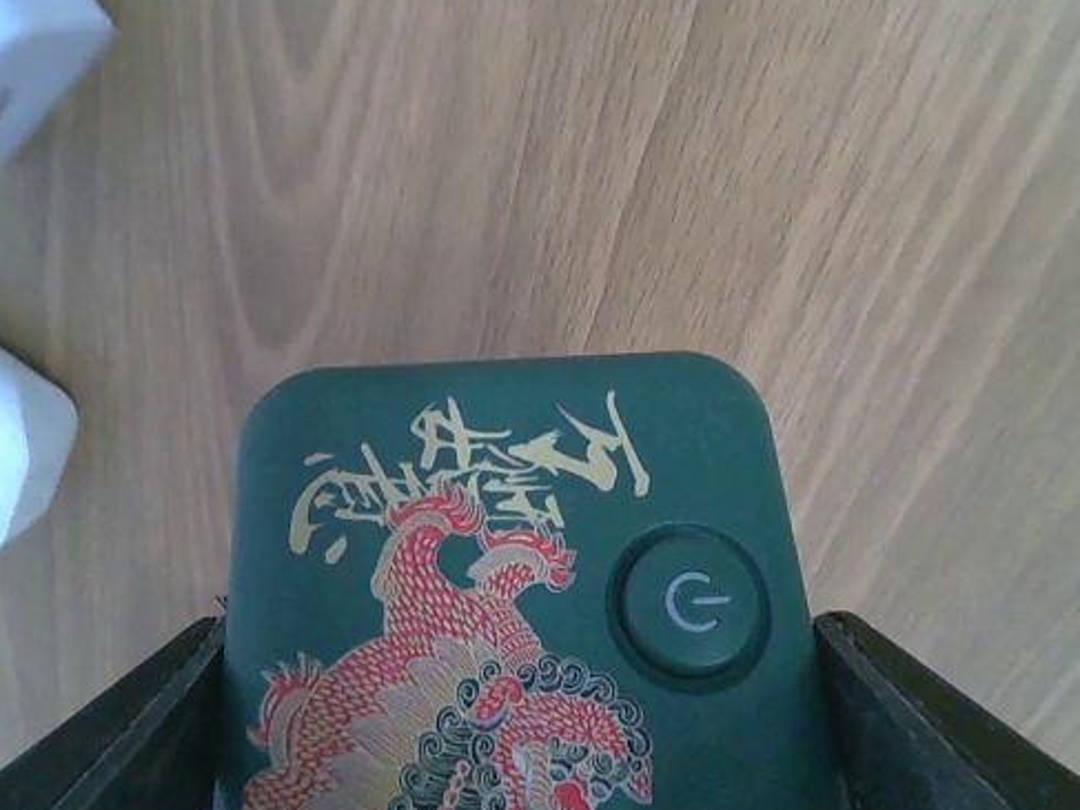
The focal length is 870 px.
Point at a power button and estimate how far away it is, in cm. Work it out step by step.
Pixel: (695, 613)
Endpoints: (694, 527), (694, 675)
Span in pixels = 675 - 527 = 148 px
Real span ≈ 1.3 cm
Depth = focal length × real span / span in pixels = 870 × 1.3 / 148 = 7.6 cm
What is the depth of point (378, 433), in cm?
8.4
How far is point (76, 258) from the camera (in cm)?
18.7
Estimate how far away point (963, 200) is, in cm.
13.3
